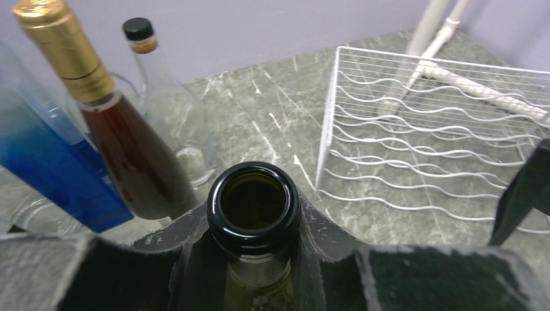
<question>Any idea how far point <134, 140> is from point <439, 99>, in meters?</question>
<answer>Looks like 0.595 m.</answer>
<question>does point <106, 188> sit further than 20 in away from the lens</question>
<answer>nope</answer>
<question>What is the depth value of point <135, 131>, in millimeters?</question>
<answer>Close to 241 mm.</answer>
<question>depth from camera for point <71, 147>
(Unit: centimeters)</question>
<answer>Approximately 29.1 cm.</answer>
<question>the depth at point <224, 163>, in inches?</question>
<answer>Maybe 19.2 in.</answer>
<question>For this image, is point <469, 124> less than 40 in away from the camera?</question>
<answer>yep</answer>
